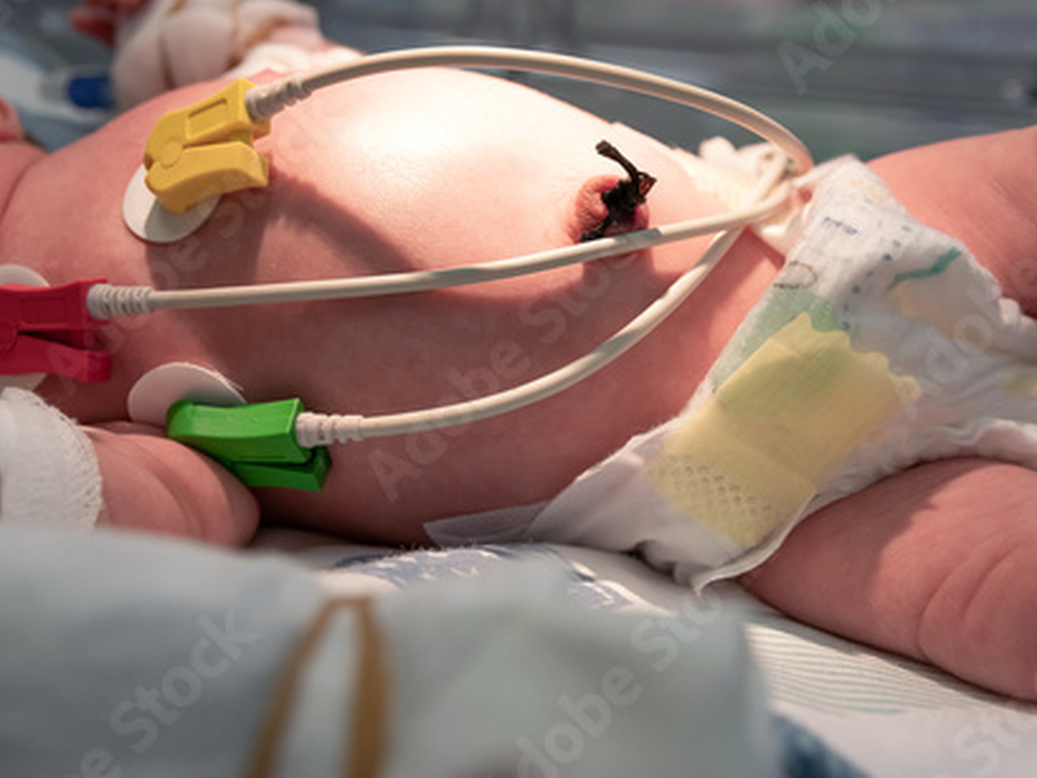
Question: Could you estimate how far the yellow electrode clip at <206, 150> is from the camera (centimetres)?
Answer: About 28.5 centimetres.

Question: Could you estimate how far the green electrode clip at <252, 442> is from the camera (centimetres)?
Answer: About 28.0 centimetres.

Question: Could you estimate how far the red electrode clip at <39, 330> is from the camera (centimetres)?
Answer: About 28.6 centimetres.

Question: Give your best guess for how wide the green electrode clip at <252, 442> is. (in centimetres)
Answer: About 1.6 centimetres.

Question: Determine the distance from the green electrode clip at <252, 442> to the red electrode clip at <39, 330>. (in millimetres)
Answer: About 48 millimetres.

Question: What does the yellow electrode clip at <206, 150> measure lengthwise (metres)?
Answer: About 0.029 metres.

